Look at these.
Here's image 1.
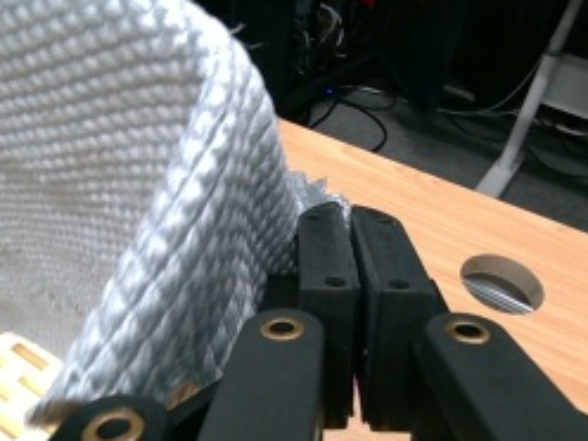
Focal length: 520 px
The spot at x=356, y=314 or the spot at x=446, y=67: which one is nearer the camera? In the depth comparison of the spot at x=356, y=314 and the spot at x=446, y=67, the closer one is the spot at x=356, y=314.
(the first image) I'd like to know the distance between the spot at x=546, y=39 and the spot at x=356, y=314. The segment joining the spot at x=546, y=39 and the spot at x=356, y=314 has a length of 1.87 metres.
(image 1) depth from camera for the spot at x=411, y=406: Along the camera's viewing axis, the spot at x=411, y=406 is 0.08 metres out.
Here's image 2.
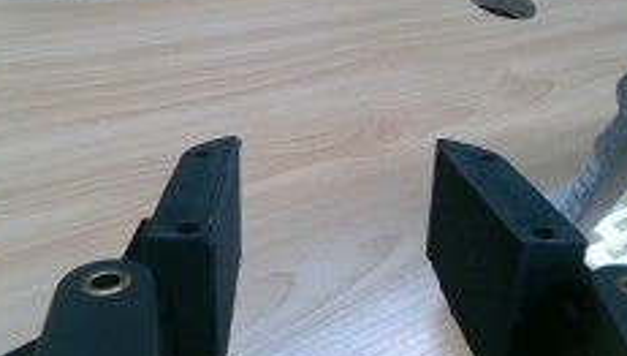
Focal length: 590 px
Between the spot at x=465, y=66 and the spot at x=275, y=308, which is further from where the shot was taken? Between the spot at x=275, y=308 and the spot at x=465, y=66, the one lying at greater depth is the spot at x=465, y=66.
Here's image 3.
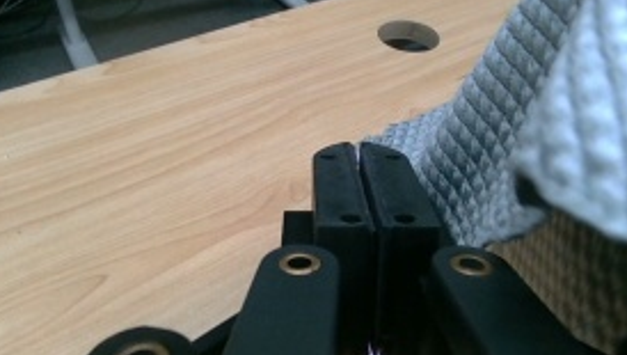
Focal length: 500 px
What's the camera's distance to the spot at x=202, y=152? The estimated depth of the spot at x=202, y=152 from the camera is 0.29 metres.
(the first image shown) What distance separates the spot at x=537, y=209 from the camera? Along the camera's viewing axis, the spot at x=537, y=209 is 1.45 metres out.
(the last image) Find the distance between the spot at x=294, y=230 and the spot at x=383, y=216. The estimated distance from the spot at x=383, y=216 to the spot at x=294, y=230 is 0.02 metres.
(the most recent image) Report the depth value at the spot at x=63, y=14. The spot at x=63, y=14 is at a depth of 1.37 metres.
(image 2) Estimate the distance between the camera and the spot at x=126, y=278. The camera is separated from the spot at x=126, y=278 by 0.07 metres.
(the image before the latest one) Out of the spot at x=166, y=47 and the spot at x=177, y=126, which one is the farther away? For the spot at x=166, y=47 versus the spot at x=177, y=126, the deeper object is the spot at x=166, y=47.
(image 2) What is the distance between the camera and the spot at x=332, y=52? The spot at x=332, y=52 has a depth from the camera of 0.34 metres.
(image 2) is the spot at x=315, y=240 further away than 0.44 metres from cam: No.
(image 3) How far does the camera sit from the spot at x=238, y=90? The spot at x=238, y=90 has a depth from the camera of 0.34 metres.
